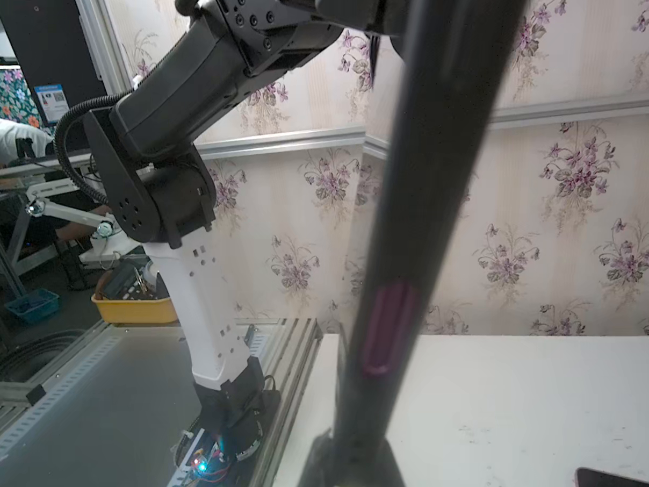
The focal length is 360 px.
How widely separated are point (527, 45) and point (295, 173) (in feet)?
1.458

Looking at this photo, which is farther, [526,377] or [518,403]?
[526,377]

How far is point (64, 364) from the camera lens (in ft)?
2.717

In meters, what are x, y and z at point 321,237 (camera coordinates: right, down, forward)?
(-0.003, -0.012, 0.772)

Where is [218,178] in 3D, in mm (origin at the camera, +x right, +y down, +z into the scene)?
(-215, -125, 763)

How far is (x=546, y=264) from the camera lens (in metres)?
0.694

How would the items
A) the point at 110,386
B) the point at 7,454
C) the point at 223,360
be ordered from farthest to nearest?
the point at 110,386, the point at 7,454, the point at 223,360

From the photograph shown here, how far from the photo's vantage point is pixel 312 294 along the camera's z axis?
827 millimetres

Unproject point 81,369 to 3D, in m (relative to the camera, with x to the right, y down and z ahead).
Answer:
(-0.525, 0.254, 0.809)

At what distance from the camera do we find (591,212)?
0.638 m

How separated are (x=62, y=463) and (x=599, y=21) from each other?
41.53 inches

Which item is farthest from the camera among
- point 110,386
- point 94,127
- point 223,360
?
point 110,386

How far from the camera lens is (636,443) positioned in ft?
1.543

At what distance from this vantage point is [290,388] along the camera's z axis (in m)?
0.663

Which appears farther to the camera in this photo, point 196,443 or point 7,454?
point 7,454

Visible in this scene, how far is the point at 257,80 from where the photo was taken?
11.26 inches

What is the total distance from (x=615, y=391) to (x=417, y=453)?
33.4cm

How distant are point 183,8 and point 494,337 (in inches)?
27.48

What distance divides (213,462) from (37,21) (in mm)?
831

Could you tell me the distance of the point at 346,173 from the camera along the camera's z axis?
70.8 centimetres

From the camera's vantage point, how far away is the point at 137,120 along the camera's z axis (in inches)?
13.61

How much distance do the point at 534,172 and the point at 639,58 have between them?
0.679 ft

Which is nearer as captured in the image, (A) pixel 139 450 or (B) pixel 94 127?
(B) pixel 94 127
